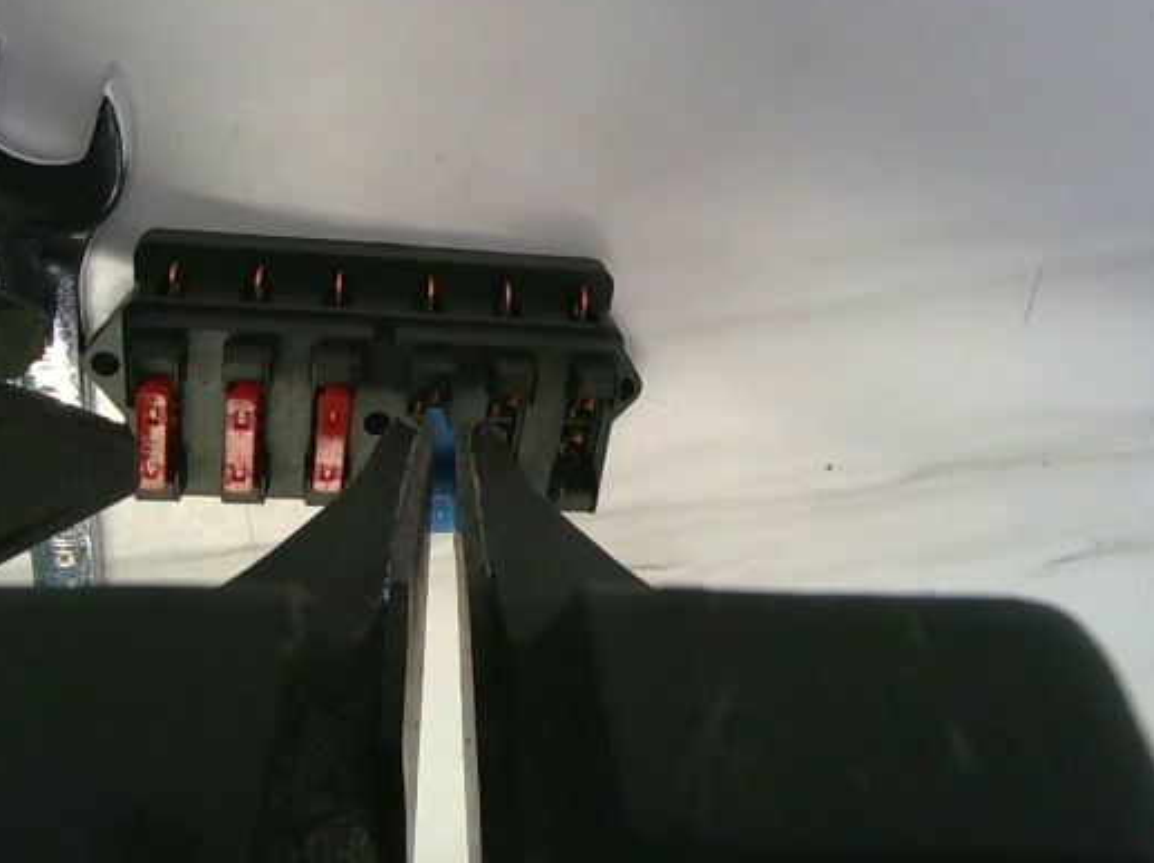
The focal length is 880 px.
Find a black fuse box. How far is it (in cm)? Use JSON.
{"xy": [262, 360], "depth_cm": 15.0}
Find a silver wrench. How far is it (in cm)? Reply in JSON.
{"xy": [39, 215], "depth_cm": 16.3}
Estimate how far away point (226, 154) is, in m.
0.169
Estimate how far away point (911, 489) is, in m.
0.219
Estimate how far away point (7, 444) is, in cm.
11.8
